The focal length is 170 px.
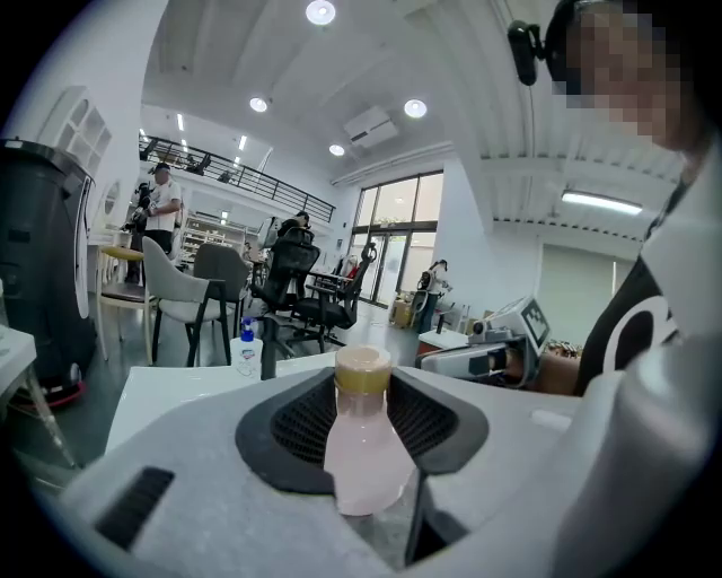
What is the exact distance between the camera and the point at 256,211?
5.102 meters

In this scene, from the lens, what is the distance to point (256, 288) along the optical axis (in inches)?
62.31

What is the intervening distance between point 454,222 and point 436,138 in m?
2.633

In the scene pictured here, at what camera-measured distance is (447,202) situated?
3.845m

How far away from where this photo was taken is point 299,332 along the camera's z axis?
1837 millimetres

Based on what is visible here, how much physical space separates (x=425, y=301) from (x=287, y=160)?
6.737m

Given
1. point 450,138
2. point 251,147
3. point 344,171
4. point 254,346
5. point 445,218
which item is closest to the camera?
point 254,346

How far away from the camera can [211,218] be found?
14.816 feet

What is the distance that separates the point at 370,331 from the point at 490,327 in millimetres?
2700

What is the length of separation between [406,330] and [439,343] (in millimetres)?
2369

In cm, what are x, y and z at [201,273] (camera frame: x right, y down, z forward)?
(-118.2, -8.6, 99.2)

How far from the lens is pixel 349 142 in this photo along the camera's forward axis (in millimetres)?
4928

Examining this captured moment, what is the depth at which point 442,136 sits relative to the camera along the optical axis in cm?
353.0

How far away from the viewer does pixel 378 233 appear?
5.717 meters

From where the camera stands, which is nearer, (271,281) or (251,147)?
(271,281)

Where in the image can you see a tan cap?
(362, 366)

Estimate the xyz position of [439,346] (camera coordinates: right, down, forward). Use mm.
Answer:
(532, 411, 1057)

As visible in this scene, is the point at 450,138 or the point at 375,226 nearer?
the point at 450,138
